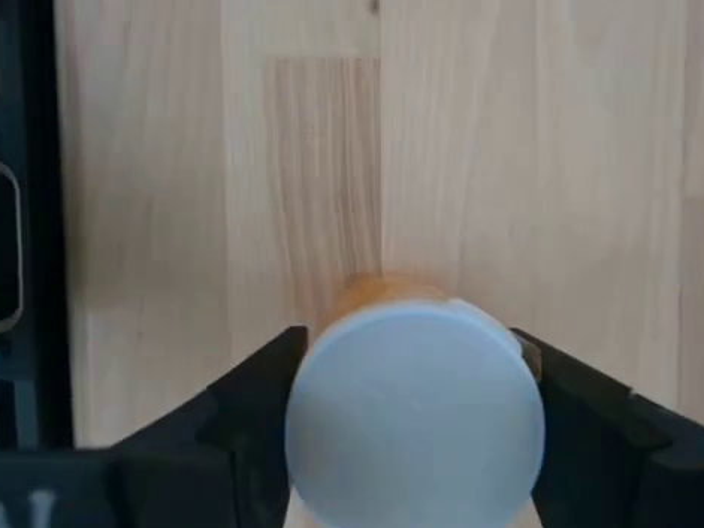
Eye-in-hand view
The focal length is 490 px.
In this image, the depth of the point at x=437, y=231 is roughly 0.148 m.
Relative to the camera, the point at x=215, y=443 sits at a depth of 0.058 m.
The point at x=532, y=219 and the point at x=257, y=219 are 0.084 m apart.
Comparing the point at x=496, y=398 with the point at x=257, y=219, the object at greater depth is the point at x=257, y=219.
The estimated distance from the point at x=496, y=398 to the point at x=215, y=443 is 0.046 m.
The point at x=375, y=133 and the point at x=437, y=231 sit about 0.035 m from each other.
